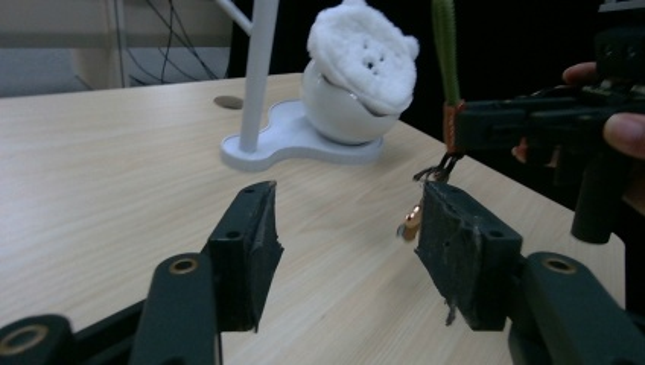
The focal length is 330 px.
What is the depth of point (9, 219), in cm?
23.5
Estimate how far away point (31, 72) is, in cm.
172.5
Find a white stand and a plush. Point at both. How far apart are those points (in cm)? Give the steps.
White stand: at (289, 140), depth ≈ 40.4 cm
Plush: at (364, 53), depth ≈ 39.0 cm
Difference in the image plane ≈ 13.5 cm
Depth difference = 40.4 - 39.0 = 1.4 cm
Distance = √(difference in the image plane² + depth difference²) = √(13.5² + 1.4²) = 13.6 cm
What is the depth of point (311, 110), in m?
0.40
